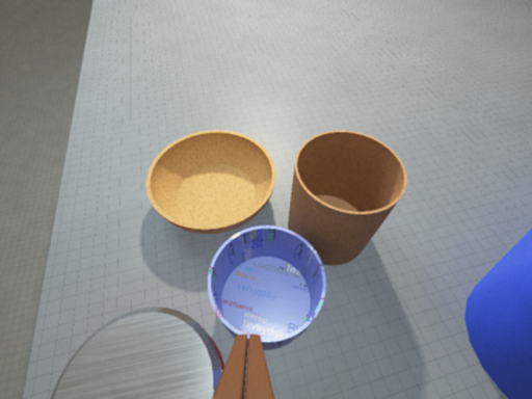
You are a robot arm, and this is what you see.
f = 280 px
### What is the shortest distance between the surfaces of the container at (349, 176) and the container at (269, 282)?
0.9 centimetres.

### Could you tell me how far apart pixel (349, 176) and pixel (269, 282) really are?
10.2 centimetres.

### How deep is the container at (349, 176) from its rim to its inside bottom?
7.1 centimetres.

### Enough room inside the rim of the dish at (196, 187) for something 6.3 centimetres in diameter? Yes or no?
Yes.

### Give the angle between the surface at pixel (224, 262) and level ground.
88 deg.

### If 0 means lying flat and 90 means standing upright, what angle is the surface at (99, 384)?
0 deg.

